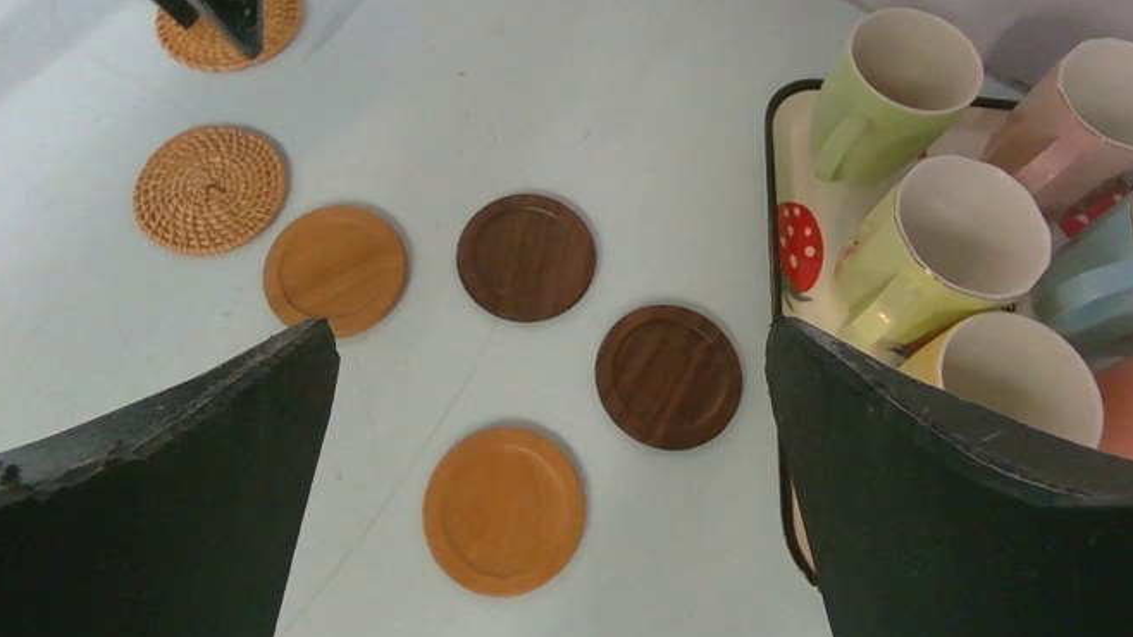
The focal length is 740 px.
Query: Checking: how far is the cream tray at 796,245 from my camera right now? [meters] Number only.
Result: 0.495
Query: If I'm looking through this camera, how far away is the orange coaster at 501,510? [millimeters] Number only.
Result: 413
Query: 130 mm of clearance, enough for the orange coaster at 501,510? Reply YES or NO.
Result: YES
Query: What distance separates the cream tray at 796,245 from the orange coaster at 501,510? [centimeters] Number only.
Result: 25.6
